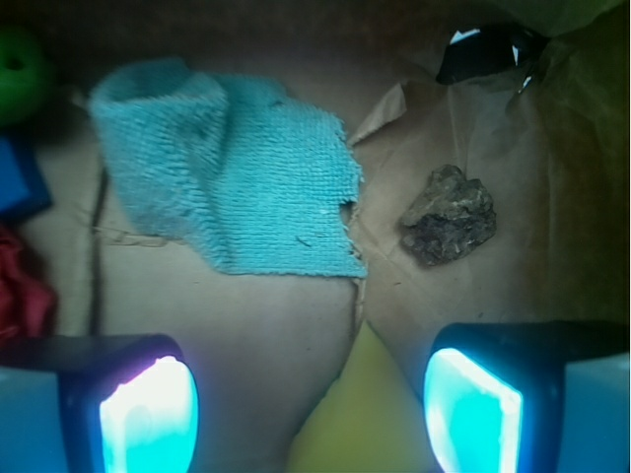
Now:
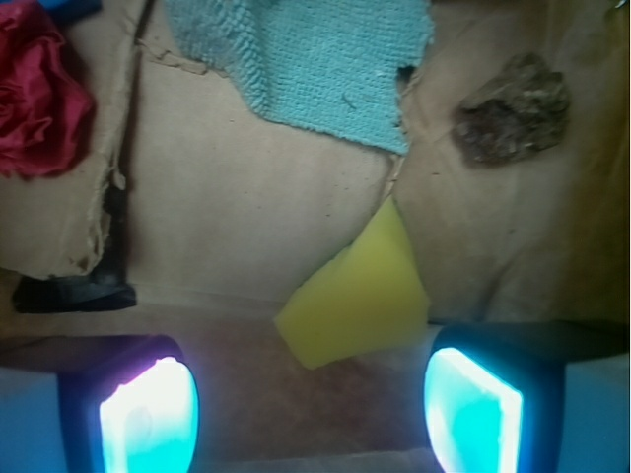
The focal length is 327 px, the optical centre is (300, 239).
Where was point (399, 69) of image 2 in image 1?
[341, 205]
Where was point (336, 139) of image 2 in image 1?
[300, 276]
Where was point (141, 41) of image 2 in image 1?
[97, 229]
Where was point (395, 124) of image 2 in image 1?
[350, 252]
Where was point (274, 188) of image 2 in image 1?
[251, 336]
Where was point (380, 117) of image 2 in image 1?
[334, 249]
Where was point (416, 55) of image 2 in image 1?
[352, 192]
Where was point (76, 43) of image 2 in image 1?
[30, 240]
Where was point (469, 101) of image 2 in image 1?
[408, 218]
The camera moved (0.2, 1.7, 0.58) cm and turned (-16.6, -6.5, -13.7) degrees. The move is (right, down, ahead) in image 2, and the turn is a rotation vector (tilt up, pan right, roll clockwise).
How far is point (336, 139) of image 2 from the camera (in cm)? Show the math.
Same point in image 1: (300, 276)
Lens distortion: small
Without the rotation = (300, 276) rotated by (16.6, 6.5, 13.7) degrees = (340, 185)
Parallax in y = 185 − 139 = 46 px
Pixels from centre = 185 − 239 = -54 px
Depth = (focal length × move down − pixels from centre × move ahead) ÷ parallax = (327 × 1.7 − (-54) × 0.58) ÷ 46 = (555.9 − (-31.32)) ÷ 46 = 587.22 ÷ 46 = 12.8 cm
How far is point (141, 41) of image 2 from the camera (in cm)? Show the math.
Same point in image 1: (97, 229)
Lens distortion: too large to triangulate
Estimated depth ≈ 11.5 cm
